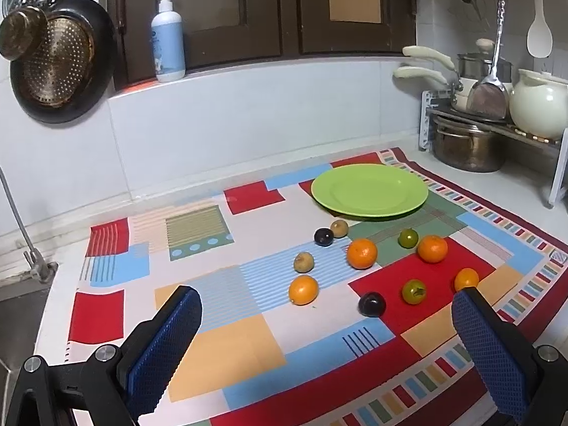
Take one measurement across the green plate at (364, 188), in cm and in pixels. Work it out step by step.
Actual span ~ 22.0 cm
Opposite edges: (311, 190), (427, 190)
Span in the image = 427 - 311 = 116 px
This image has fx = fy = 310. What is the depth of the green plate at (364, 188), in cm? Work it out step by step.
Depth = focal length * actual span / span in the image = 310 * 22.0 / 116 = 58.8 cm
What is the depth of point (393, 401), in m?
0.230
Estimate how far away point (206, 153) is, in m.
0.567
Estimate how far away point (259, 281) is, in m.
0.384
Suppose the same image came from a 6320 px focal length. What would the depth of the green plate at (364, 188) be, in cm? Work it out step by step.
Depth = focal length * actual span / span in the image = 6320 * 22.0 / 116 = 1198.6 cm
